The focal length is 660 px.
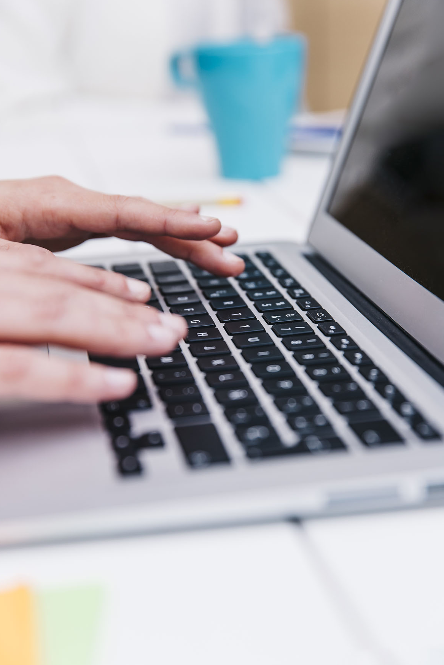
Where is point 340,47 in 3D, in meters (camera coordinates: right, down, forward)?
(0.38, -0.91, 2.11)

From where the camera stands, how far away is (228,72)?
78 centimetres

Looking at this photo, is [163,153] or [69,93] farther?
[69,93]

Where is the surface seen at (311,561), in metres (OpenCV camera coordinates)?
(0.03, 0.09, 0.25)

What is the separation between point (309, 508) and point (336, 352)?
118 mm

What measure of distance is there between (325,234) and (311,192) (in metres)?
0.32

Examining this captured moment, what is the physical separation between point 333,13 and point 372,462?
212cm

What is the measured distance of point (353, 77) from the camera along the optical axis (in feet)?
7.05

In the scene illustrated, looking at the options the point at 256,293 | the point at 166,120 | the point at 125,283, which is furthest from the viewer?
the point at 166,120

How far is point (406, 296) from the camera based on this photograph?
39 centimetres

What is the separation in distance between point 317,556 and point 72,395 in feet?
0.39

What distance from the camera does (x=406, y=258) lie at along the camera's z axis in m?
0.41

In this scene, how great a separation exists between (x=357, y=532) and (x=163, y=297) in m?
0.25

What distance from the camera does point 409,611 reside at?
0.23 meters

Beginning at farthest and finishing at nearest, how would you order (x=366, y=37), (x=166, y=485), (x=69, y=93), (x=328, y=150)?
(x=366, y=37) → (x=69, y=93) → (x=328, y=150) → (x=166, y=485)

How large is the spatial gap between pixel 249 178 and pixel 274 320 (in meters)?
0.53

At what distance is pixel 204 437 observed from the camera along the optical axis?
28 cm

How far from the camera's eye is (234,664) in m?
0.22

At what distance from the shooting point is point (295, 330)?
0.39 metres

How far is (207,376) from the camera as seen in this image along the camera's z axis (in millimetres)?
335

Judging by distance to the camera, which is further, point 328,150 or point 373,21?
point 373,21

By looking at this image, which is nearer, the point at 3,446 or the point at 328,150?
the point at 3,446

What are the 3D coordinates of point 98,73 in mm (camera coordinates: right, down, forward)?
(-335, -706, 1791)
